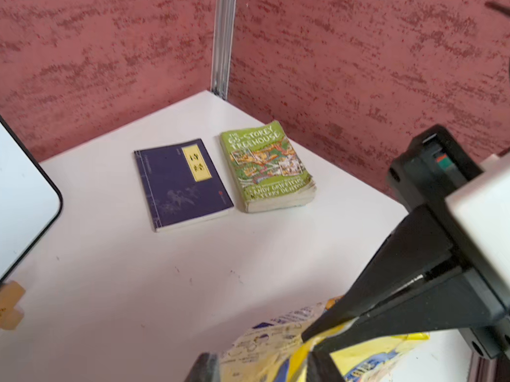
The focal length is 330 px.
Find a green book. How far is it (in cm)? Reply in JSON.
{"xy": [274, 182], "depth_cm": 58.8}
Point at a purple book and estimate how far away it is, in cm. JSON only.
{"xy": [184, 188], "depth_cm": 56.7}
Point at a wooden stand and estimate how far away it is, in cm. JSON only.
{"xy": [2, 314], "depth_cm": 33.9}
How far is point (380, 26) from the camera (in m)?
0.603
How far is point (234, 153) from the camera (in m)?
0.638
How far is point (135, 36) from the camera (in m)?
0.624
